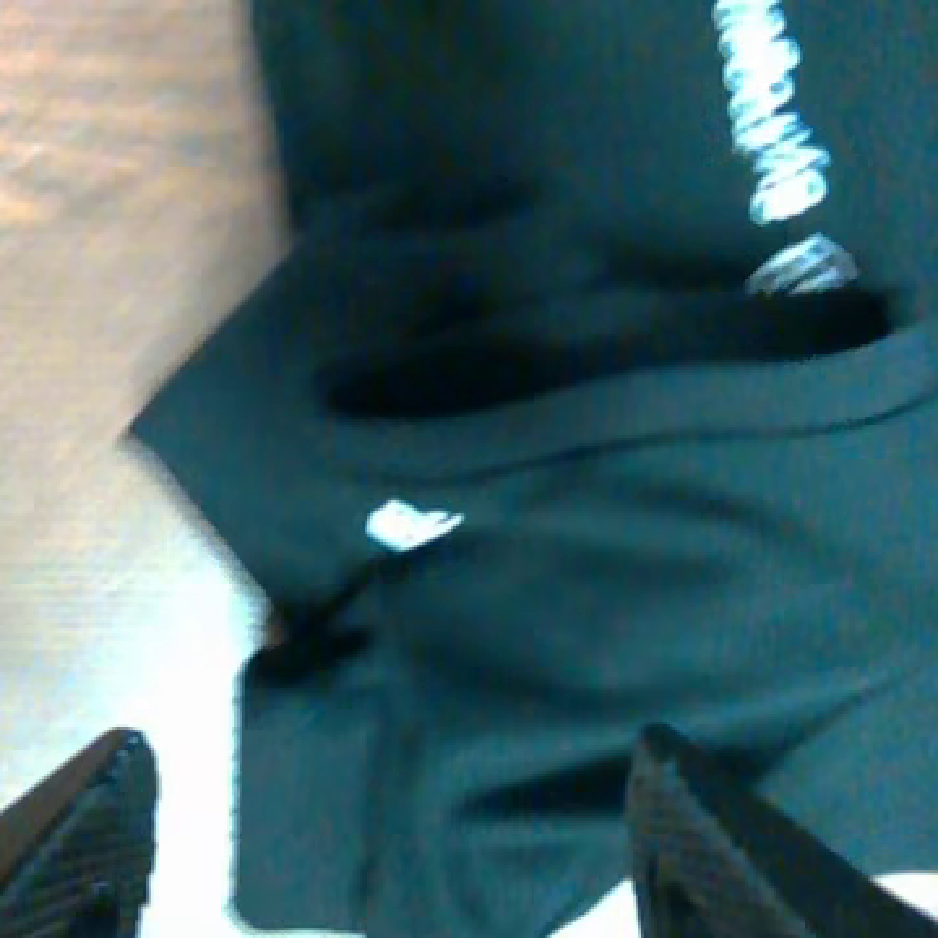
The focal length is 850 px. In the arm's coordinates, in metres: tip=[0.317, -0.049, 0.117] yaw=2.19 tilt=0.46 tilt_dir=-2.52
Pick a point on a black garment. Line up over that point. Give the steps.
Black garment: pixel (769, 561)
Going straight down, the gripper lands at: (371, 607)
Offset right in the picture ≈ 0.096 m
Offset up in the picture ≈ 0.013 m
Picture right, in the arm's axes = (cos(yaw), sin(yaw)) = (cos(2.19), sin(2.19)) = (-0.580, 0.814)
Picture up, in the arm's axes = (-sin(yaw), cos(yaw)) = (-0.814, -0.580)
Move = offset right × picture right + offset up × picture up = 0.096 × (-0.580, 0.814) + 0.013 × (-0.814, -0.580) = (-0.066, 0.071) m
New position = tip + move = (0.317, -0.049) + (-0.066, 0.071) = (0.251, 0.022) m
Length of the move = √((-0.066)² + 0.071²) = 0.097 m
Lined up already (within 0.02 m)? 0.097 ≥ 0.02, so no
